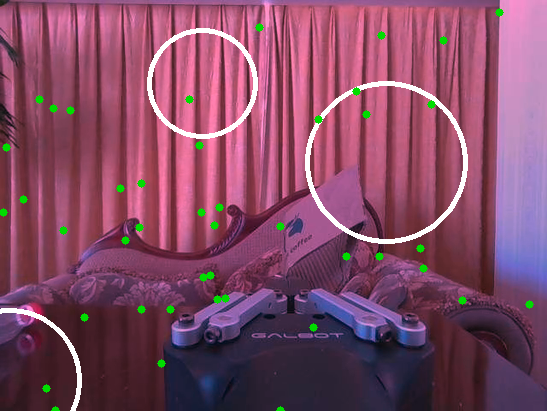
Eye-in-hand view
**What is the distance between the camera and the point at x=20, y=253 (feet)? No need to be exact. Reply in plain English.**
It's roughly 8 ft from the lens.

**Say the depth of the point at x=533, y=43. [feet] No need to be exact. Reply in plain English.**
I'd say 6 ft.

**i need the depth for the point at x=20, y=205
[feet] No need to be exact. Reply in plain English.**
The camera is 8 ft from the point at x=20, y=205.

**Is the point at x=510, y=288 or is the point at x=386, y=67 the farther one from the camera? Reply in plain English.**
Probably the point at x=386, y=67.

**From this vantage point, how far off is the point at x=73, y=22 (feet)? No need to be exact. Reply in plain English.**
The camera is 8 ft from the point at x=73, y=22.

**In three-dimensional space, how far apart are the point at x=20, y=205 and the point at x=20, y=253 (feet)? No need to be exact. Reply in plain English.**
Approximately 1 ft.

